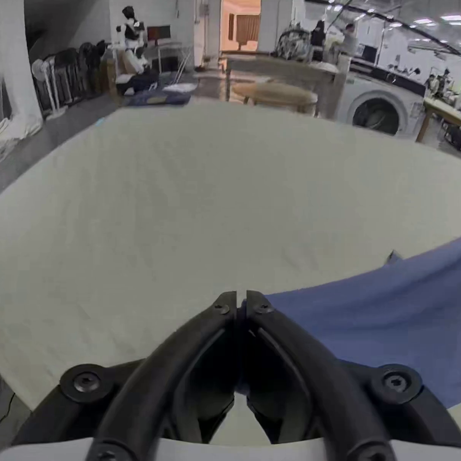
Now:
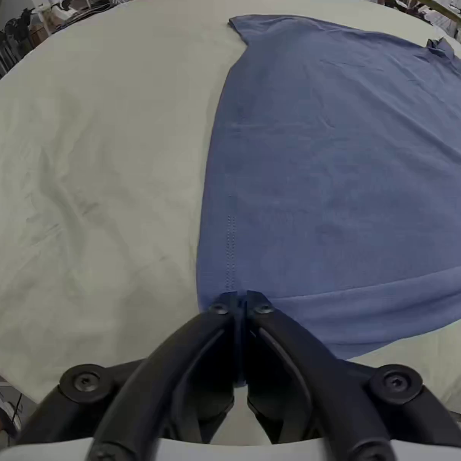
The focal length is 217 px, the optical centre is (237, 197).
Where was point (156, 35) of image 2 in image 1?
[232, 208]
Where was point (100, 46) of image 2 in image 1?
[178, 192]
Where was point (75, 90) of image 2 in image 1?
[160, 259]
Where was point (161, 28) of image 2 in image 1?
[235, 194]
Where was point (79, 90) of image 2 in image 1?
[165, 262]
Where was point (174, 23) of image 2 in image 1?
[247, 191]
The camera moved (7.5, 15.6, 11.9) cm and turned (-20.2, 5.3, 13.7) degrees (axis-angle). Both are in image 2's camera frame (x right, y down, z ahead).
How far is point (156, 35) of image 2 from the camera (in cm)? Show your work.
Same point in image 1: (232, 208)
Lens distortion: too large to triangulate
Depth ~ 28.1 cm
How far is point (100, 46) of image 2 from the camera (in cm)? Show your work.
Same point in image 1: (178, 192)
Lens distortion: too large to triangulate
Depth ~ 28.6 cm
